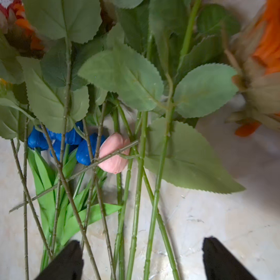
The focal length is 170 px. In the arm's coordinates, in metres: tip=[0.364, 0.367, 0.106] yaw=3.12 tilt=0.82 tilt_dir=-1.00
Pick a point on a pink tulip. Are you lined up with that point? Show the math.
Pink tulip: at (113, 164)
Where the gripper would land if lowered straight down: (190, 224)
Offset right in the picture ≈ -0.074 m
Offset up in the picture ≈ 0.056 m
Picture right, in the arm's axes = (cos(yaw), sin(yaw)) = (cos(3.12), sin(3.12)) = (-1.000, 0.022)
Picture up, in the arm's axes = (-sin(yaw), cos(yaw)) = (-0.022, -1.000)
Move = offset right * picture right + offset up * picture up = -0.074 * (-1.000, 0.022) + 0.056 * (-0.022, -1.000) = (0.073, -0.058) m
New position = tip + move = (0.364, 0.367) + (0.073, -0.058) = (0.437, 0.309) m
Distance to move = sqrt(0.073^2 + (-0.058)^2) = 0.093 m
Lined up (within 0.02 m)? 0.093 >= 0.02, so no
